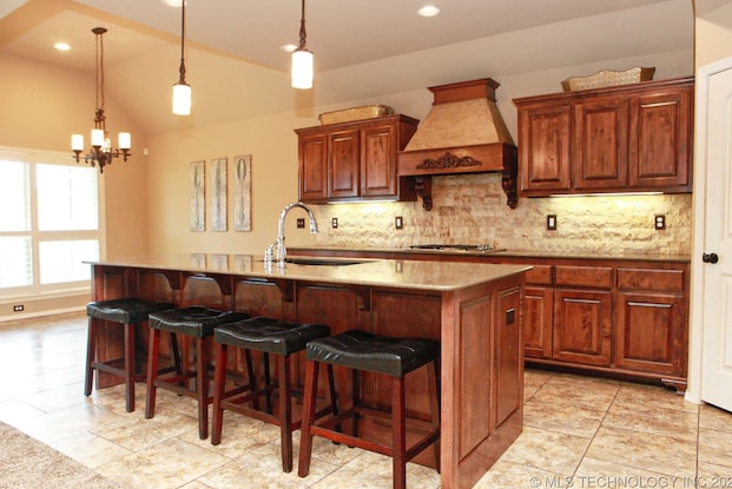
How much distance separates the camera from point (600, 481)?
2369 mm

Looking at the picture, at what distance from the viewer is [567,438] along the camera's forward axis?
285cm

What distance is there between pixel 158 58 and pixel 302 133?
210cm

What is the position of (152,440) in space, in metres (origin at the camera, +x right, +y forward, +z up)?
(-1.19, 2.84, -1.09)

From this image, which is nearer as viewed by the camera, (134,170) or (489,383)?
(489,383)

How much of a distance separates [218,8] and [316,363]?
9.33ft

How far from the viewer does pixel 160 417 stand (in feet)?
10.4

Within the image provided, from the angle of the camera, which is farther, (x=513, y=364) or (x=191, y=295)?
(x=191, y=295)

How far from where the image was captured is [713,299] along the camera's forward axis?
331 centimetres

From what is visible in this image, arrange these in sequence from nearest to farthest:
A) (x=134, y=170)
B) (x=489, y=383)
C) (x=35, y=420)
1. (x=489, y=383)
2. (x=35, y=420)
3. (x=134, y=170)

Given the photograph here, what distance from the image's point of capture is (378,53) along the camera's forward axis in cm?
492

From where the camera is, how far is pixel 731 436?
9.40 feet

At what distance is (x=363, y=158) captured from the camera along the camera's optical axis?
17.8 feet

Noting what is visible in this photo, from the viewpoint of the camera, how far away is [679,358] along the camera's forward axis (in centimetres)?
359

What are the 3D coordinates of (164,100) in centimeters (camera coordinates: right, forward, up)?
(-276, 700, 197)

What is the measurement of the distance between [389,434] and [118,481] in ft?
4.30

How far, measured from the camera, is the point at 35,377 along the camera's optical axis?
13.2 feet

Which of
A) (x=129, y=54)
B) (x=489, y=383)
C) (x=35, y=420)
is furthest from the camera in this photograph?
(x=129, y=54)

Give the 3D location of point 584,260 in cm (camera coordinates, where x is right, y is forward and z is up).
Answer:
(167, 391, -13)

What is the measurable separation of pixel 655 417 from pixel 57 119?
7427 millimetres

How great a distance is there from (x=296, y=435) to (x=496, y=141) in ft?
9.84

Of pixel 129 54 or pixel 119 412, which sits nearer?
pixel 119 412

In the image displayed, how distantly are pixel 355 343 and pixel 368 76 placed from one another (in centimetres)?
378
